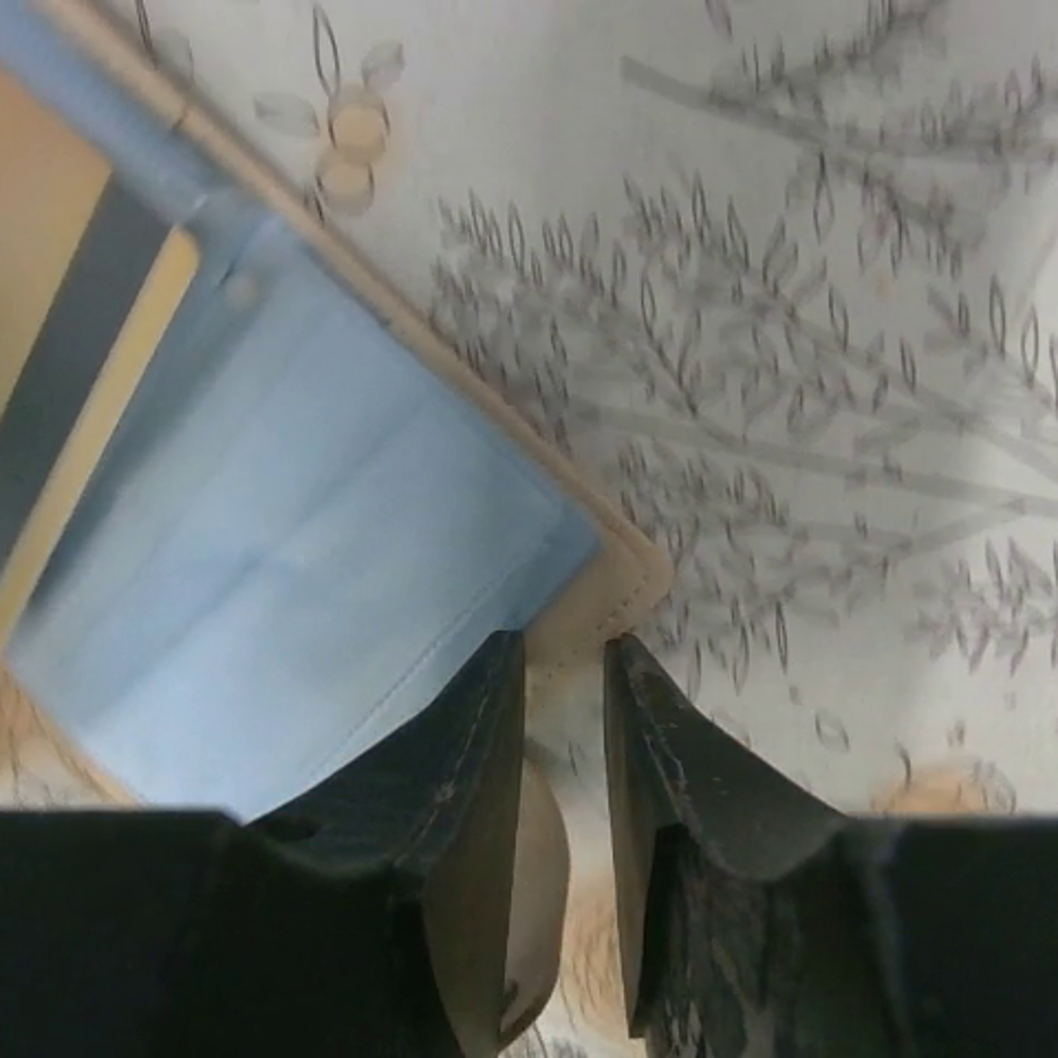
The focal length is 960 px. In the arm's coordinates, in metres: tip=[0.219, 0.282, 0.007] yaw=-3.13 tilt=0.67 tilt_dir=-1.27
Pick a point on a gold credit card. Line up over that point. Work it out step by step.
Gold credit card: pixel (31, 274)
Spot straight below the gripper: (568, 649)
Offset right in the picture ≈ -0.080 m
Offset up in the picture ≈ 0.059 m
Picture right, in the arm's axes = (cos(yaw), sin(yaw)) = (cos(-3.13), sin(-3.13)) = (-1.000, -0.012)
Picture up, in the arm's axes = (-sin(yaw), cos(yaw)) = (0.012, -1.000)
Move = offset right × picture right + offset up × picture up = -0.080 × (-1.000, -0.012) + 0.059 × (0.012, -1.000) = (0.081, -0.058) m
Target = tip + move = (0.219, 0.282) + (0.081, -0.058) = (0.300, 0.224) m
Length of the move = √(0.081² + (-0.058)²) = 0.100 m
Lined up before moving (within 0.02 m)? 0.100 ≥ 0.02, so no
